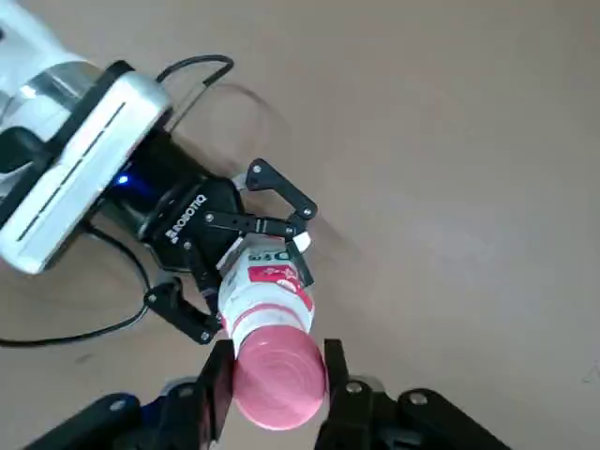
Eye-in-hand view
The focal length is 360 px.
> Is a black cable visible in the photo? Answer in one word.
Yes
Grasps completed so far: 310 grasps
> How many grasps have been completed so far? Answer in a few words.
310 grasps
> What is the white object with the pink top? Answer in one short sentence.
It is a bottle with a label.
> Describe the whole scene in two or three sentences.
A robot arm with a black Robotiq gripper reaches in from the upper left and holds a white bottle with a pink cap. The black fingers of another gripper come up from the bottom edge, on either side of the cap. The background is a plain beige surface.
> Which sits further from the lens, the pink cap @ (278, 379) or the surface at (436, 361)?
the surface at (436, 361)
